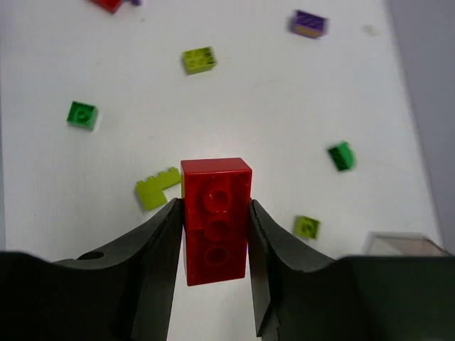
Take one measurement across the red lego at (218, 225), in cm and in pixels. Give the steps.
Physical size ≈ 6.4 cm
Endpoints: (216, 159), (221, 280)
Apparent size = √((221 - 216)² + (280 - 159)²) = 121 px
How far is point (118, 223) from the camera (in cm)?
40.0
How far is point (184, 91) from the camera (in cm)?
45.2
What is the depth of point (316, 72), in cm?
50.9
